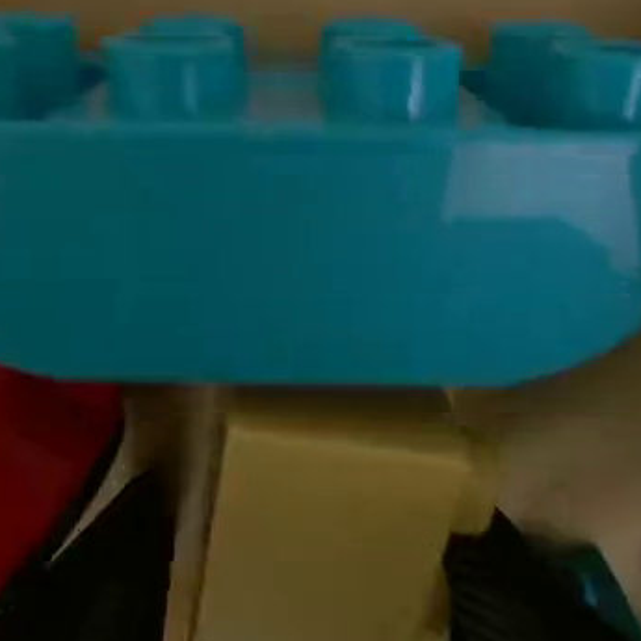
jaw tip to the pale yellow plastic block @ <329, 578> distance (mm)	32
